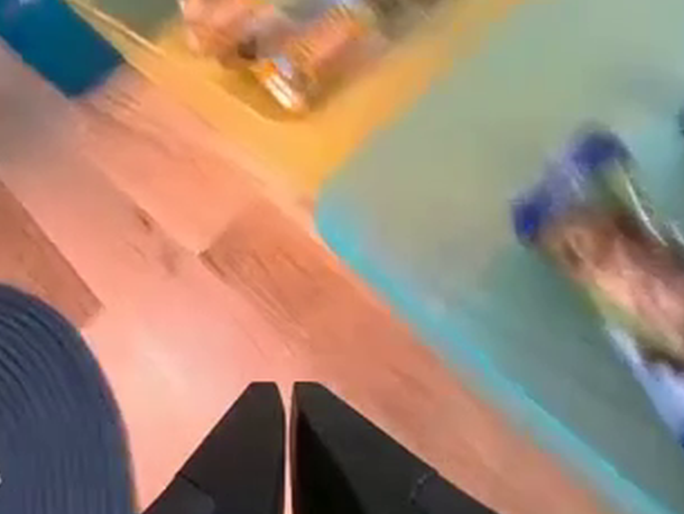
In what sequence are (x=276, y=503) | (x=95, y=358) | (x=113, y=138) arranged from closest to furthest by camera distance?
(x=276, y=503) → (x=95, y=358) → (x=113, y=138)

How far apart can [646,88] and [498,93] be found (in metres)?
0.061

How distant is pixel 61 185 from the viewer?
1.275 ft

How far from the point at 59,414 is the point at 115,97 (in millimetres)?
206

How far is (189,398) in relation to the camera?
26.7 cm

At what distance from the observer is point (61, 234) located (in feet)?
1.183

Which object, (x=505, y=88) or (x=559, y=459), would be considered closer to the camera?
(x=559, y=459)

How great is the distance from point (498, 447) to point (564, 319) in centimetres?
4.3

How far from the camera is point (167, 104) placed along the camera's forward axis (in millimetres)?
389

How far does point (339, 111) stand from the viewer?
1.061ft

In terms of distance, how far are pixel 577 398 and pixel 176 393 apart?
141 mm

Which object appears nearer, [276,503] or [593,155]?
[276,503]

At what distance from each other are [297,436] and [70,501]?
21.0 centimetres

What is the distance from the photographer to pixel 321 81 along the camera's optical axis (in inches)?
13.15

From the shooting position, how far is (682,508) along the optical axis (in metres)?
0.189

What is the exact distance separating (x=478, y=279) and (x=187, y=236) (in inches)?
5.33

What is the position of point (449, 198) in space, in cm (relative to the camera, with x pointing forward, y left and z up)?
(23.6, -3.2, 1.8)

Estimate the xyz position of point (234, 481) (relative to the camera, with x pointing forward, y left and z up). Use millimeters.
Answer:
(70, 11, -22)

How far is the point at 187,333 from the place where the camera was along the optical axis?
287 millimetres

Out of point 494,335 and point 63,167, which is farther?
point 63,167

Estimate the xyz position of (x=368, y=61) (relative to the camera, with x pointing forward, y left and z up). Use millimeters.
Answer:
(336, -10, 87)

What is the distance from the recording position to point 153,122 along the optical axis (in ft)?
1.260

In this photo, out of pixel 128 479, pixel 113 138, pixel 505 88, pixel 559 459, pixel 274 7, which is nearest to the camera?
pixel 559 459
